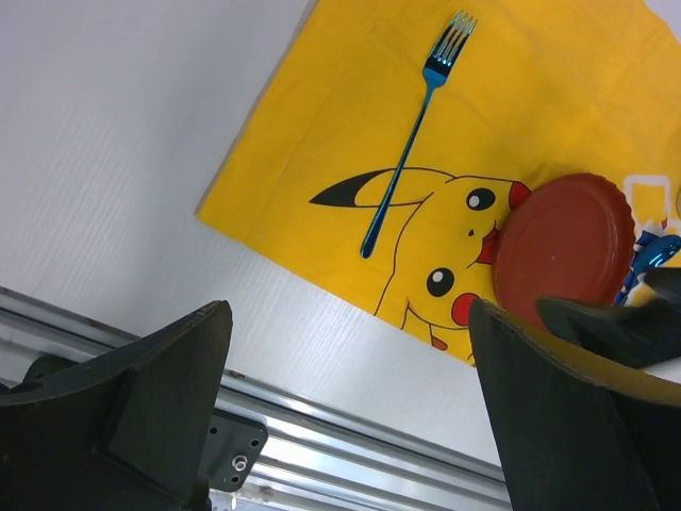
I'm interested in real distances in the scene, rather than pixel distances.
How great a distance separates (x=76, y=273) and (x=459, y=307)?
1.093ft

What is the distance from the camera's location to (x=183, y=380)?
0.108 m

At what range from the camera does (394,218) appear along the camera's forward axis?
369 mm

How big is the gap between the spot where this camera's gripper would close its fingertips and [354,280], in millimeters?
224

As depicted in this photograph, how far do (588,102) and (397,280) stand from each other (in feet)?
0.826

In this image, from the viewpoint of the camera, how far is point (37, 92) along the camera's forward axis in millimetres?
278

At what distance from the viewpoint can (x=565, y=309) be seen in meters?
0.250

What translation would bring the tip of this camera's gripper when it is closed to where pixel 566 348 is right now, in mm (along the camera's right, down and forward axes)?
(51, 2, -53)

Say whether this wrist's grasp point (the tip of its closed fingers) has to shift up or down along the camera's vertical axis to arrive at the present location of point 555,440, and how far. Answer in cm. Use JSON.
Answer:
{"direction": "down", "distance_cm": 1.9}

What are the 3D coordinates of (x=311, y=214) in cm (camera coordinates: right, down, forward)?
(-2.9, -3.5, 34.8)

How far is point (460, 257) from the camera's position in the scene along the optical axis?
0.397 m

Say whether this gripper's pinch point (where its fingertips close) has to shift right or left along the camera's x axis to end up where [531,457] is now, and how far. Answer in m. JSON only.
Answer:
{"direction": "right", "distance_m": 0.043}

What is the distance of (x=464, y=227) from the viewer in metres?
0.390

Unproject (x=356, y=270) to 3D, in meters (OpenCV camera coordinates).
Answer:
(0.010, 0.013, 0.371)

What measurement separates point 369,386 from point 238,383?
0.126 metres

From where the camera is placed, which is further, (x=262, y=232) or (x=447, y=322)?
(x=447, y=322)

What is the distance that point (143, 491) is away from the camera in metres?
0.087

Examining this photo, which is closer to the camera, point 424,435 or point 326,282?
point 326,282

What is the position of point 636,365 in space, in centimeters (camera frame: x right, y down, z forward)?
(14.3, 5.4, 20.2)

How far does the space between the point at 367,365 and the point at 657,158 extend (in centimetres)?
37.4

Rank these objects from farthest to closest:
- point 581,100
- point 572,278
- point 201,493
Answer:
point 572,278 → point 581,100 → point 201,493

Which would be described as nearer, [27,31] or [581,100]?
[27,31]

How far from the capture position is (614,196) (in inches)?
16.54

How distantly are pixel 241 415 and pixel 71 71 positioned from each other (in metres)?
0.301

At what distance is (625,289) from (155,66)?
0.515m

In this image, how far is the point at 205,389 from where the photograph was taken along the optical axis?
124 mm

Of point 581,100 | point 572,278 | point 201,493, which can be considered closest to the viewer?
point 201,493
